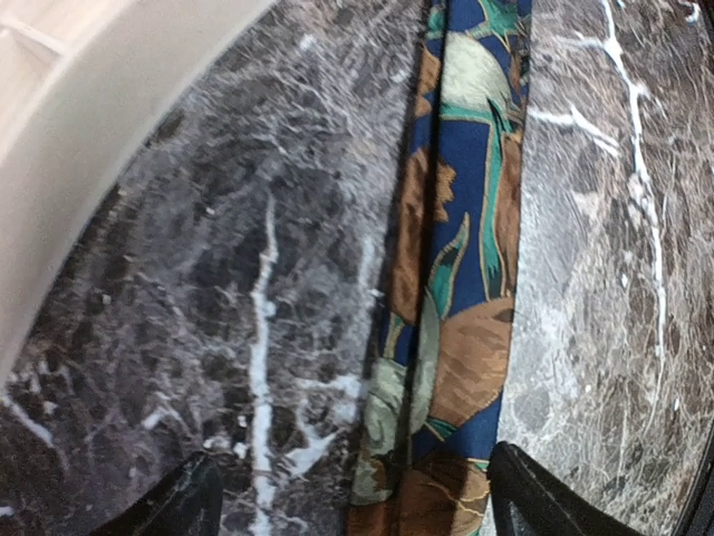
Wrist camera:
Prompt: Can you tell me whether the spot at (602, 520) or the spot at (491, 421) is closer to the camera?
Response: The spot at (602, 520).

Prompt: For this image, determine the depth of the spot at (602, 256).
Response: 13.2 cm.

Prompt: the depth at the spot at (354, 135)?
Response: 13.2 cm.

Prompt: Give me the depth of the spot at (587, 120).
Response: 14.1 cm.

Prompt: Any idea how far the spot at (491, 421) is from the spot at (354, 135)?
Response: 10.8 cm.

Prompt: Tell me the distance from the viewpoint to the spot at (204, 481).
Response: 8.1 cm.

Prompt: the depth at the spot at (193, 520)?
Response: 7.5 cm.

Prompt: what's the real distance the spot at (204, 481) to the spot at (193, 520)
Response: 1.1 cm.

